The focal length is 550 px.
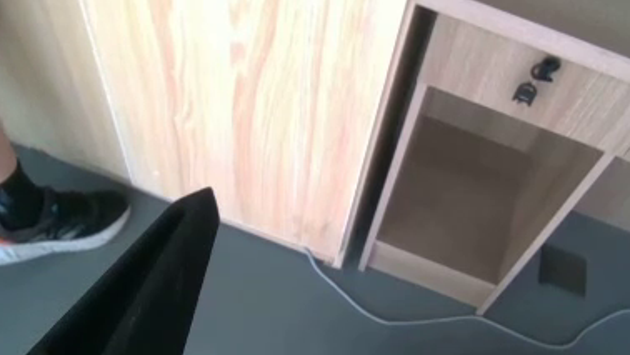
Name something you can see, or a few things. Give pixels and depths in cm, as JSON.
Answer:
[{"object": "grey floor", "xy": [260, 352], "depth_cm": 104.9}]

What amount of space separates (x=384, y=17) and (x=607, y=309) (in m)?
0.911

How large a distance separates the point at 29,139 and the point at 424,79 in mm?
859

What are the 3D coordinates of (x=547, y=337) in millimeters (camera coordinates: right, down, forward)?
(507, 350, 1118)

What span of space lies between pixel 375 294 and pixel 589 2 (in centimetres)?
71.2

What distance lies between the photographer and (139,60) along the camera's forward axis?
88.5cm

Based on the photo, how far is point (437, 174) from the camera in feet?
3.943

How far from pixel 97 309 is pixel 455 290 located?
109.5cm

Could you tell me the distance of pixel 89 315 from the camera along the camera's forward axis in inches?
3.76

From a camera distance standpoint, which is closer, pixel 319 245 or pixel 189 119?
pixel 189 119

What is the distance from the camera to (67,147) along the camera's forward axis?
115.6cm

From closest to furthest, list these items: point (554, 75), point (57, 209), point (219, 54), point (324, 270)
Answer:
point (554, 75), point (219, 54), point (57, 209), point (324, 270)

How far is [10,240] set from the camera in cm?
104.5

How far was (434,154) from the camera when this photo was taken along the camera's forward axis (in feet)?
4.056

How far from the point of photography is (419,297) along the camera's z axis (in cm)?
115.0

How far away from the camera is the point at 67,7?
2.827 ft

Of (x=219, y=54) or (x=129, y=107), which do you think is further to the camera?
(x=129, y=107)

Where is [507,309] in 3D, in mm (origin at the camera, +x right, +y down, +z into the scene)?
(426, 293, 1150)
